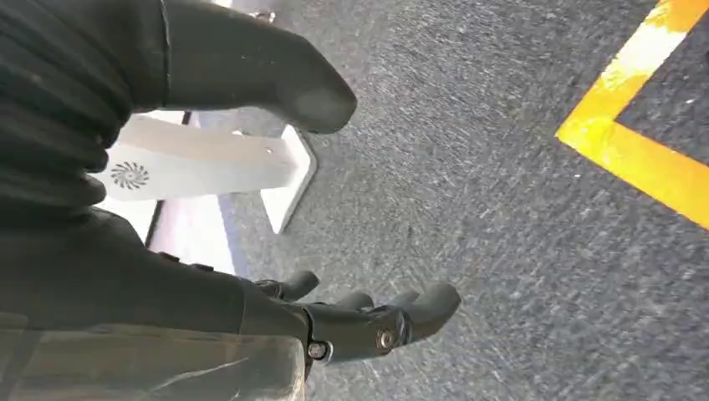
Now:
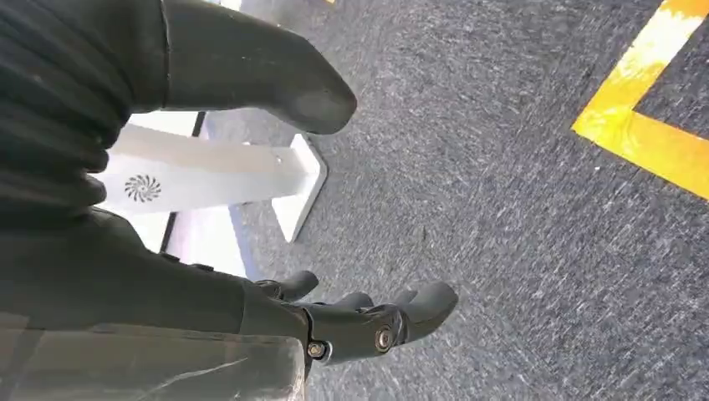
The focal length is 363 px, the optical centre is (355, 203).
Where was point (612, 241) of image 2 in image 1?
[587, 246]
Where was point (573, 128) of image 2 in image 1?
[556, 135]
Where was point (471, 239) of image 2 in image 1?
[455, 238]
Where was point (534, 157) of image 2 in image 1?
[518, 161]
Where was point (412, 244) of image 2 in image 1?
[397, 241]
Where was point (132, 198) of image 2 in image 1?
[119, 185]
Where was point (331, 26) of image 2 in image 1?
[326, 18]
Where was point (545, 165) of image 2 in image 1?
[528, 170]
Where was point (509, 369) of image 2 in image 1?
[485, 366]
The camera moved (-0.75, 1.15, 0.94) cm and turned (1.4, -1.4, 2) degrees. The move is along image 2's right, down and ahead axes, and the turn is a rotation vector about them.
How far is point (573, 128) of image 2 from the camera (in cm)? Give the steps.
Match in image 1: (556, 135)
Lens distortion: small
With the camera's turn undone = (556, 135) rotated by (-1.4, 1.4, -2) degrees = (564, 136)
Parallax in x = 564 - 573 = -9 px, too small to triangulate
Estimated depth ≈ 58.5 cm
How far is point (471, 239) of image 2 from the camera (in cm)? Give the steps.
Match in image 1: (455, 238)
Lens distortion: small
With the camera's turn undone = (455, 238) rotated by (-1.4, 1.4, -2) degrees = (466, 244)
Parallax in x = 466 - 471 = -5 px, too small to triangulate
Estimated depth ≈ 71.5 cm
